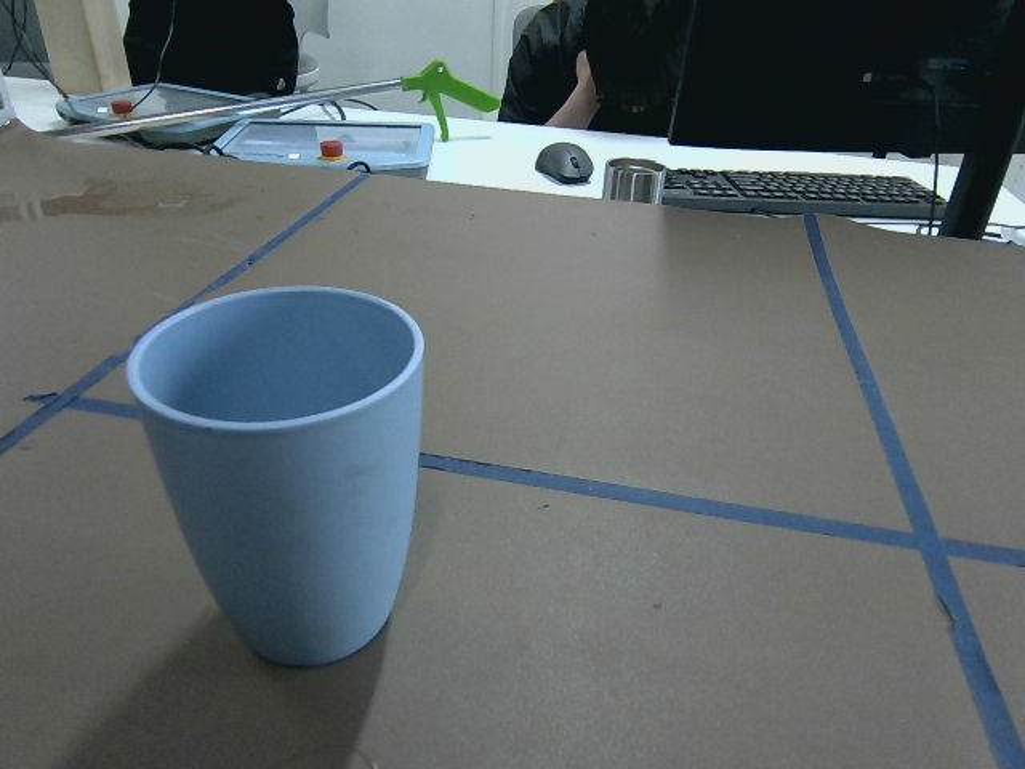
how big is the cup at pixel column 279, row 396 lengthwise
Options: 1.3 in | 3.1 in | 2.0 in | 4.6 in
4.6 in
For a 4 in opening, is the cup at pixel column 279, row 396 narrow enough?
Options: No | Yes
Yes
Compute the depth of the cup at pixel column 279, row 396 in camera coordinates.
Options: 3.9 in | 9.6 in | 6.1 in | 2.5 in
9.6 in
